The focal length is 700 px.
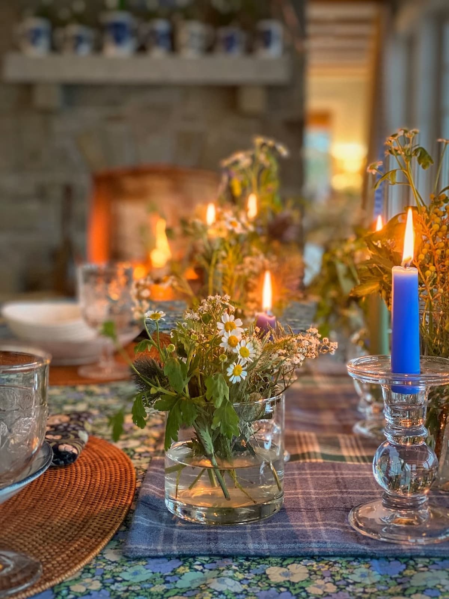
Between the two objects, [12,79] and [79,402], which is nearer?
[79,402]

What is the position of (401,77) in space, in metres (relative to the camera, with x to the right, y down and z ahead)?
(1.45, -1.81, 5.70)

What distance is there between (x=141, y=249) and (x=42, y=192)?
66 centimetres

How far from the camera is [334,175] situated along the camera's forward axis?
878cm

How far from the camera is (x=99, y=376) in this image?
1268 mm

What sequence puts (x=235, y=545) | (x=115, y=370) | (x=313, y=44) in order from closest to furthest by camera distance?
(x=235, y=545) → (x=115, y=370) → (x=313, y=44)

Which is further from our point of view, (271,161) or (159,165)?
(159,165)

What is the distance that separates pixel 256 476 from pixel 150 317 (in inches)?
7.1

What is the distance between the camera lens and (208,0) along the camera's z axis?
12.1ft

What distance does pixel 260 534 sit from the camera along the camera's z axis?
0.63 m

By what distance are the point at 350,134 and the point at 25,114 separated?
19.5 ft

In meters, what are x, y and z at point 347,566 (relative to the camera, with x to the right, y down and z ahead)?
(0.10, 0.22, 0.59)

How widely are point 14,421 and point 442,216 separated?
1.50ft

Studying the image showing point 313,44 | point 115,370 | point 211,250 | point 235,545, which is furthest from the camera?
point 313,44

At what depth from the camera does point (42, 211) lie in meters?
3.98

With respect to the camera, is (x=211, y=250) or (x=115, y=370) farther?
(x=115, y=370)

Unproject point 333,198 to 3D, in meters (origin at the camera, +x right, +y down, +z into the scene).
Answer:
(0.63, -0.58, 4.03)

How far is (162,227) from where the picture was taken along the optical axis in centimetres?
162

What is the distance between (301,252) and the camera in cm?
139

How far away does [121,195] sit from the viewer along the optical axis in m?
4.18

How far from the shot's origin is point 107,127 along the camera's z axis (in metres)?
3.88

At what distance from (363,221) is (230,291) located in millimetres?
568

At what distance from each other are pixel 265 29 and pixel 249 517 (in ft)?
10.9
